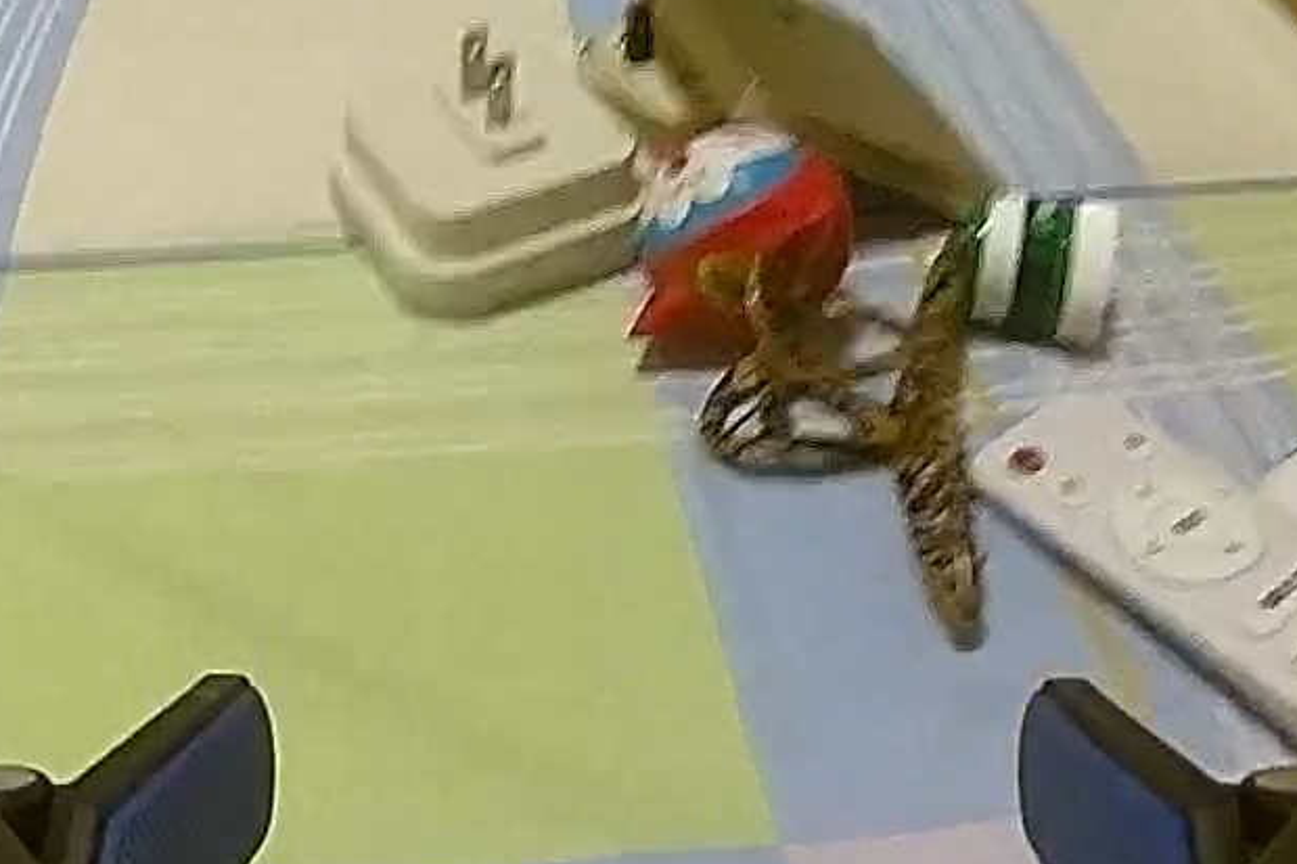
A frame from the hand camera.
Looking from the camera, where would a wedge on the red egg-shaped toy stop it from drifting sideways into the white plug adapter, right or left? Left
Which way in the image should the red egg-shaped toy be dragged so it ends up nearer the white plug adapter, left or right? Left
